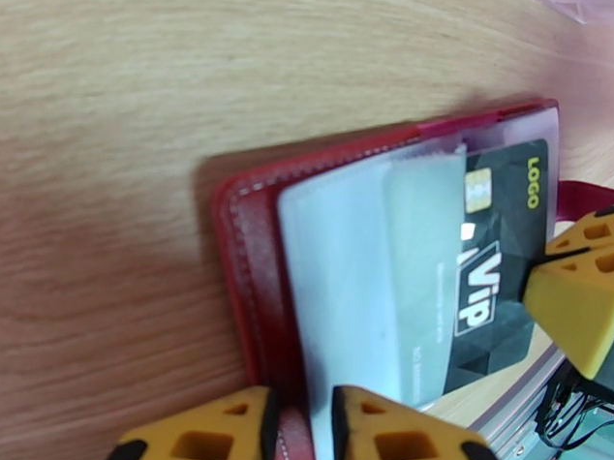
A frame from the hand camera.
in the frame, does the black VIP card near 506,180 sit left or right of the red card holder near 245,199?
right
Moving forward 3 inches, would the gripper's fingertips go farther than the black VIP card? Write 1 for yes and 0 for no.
1
